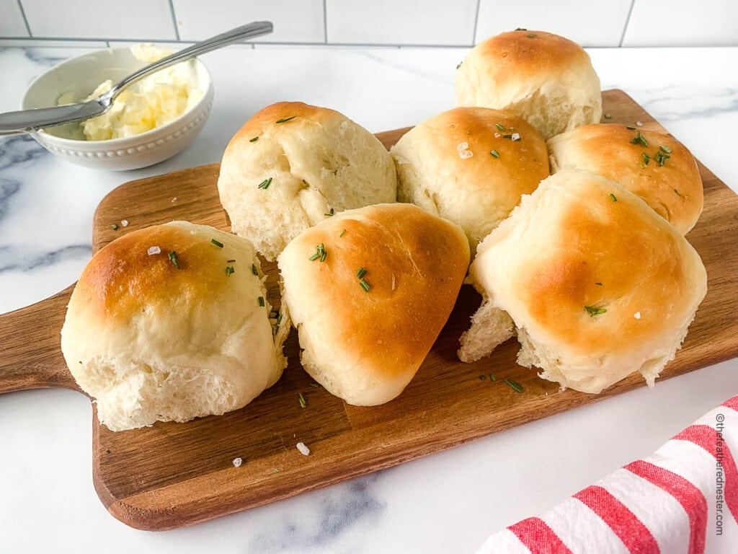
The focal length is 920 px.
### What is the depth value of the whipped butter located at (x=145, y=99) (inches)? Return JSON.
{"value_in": 16.3}

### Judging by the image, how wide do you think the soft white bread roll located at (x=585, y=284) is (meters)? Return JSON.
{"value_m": 0.072}

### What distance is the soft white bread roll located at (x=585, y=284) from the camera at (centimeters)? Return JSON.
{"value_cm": 30.1}

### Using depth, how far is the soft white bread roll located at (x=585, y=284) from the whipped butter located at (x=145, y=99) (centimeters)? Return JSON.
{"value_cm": 22.2}

